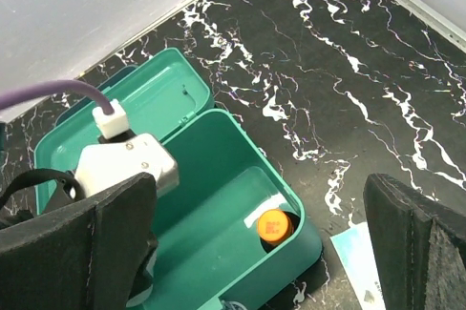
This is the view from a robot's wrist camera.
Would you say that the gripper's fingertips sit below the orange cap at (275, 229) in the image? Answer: no
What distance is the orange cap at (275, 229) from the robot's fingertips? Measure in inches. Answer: 7.1
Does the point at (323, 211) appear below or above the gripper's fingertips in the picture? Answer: below
